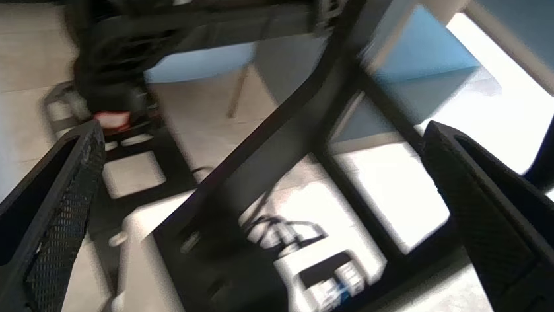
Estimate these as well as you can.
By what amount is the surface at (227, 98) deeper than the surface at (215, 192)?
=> around 182.1 cm
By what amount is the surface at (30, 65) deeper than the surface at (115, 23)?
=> around 133.7 cm
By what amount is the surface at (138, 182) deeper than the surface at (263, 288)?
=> around 33.4 cm
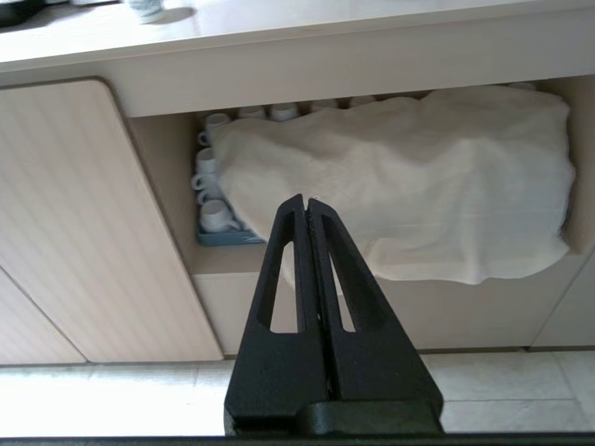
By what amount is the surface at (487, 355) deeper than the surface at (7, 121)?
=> around 53.1 cm
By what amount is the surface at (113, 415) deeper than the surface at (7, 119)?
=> around 49.3 cm
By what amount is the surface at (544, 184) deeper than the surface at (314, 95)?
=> around 23.6 cm
